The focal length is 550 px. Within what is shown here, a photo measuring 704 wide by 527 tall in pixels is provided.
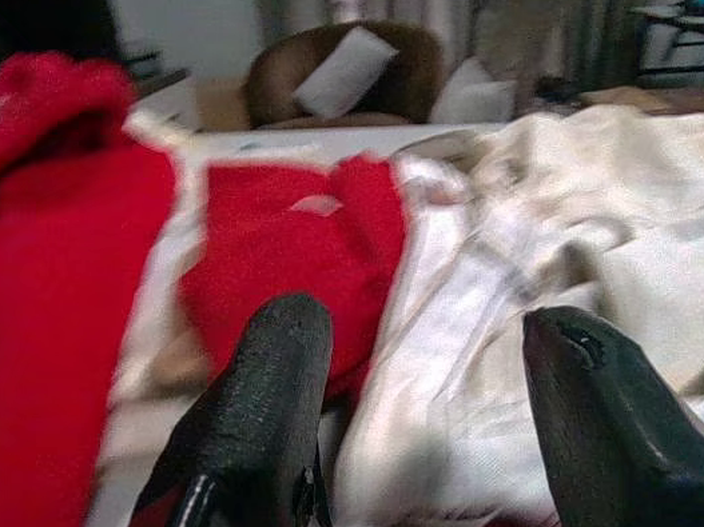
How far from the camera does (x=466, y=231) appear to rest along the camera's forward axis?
242 millimetres

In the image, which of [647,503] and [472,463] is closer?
[647,503]

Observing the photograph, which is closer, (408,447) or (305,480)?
(305,480)

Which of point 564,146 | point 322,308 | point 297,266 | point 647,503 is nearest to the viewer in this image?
point 647,503

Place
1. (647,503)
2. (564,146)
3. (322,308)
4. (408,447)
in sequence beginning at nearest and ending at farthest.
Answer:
(647,503), (322,308), (408,447), (564,146)

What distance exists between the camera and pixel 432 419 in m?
0.145

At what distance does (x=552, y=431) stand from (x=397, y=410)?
6.7 centimetres

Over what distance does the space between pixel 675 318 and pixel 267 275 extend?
0.501ft

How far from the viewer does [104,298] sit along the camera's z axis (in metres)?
0.222

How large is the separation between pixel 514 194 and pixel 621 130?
17.0cm

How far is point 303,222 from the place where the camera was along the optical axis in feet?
0.772

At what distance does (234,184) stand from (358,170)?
0.066 metres

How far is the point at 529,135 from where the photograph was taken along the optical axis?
456 mm

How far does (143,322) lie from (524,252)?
16.3 centimetres

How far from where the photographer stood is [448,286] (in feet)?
0.671

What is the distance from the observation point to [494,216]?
25.6 centimetres

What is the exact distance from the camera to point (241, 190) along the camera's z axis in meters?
0.282

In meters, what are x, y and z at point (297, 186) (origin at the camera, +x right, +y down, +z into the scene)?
(-0.028, -0.040, 0.288)

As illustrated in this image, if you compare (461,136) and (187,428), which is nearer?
(187,428)

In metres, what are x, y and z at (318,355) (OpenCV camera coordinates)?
(-0.005, 0.015, 0.087)

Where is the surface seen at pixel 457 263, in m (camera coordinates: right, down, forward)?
(0.042, 0.000, 0.216)

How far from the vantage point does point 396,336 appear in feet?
0.585

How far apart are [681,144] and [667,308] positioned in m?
0.327
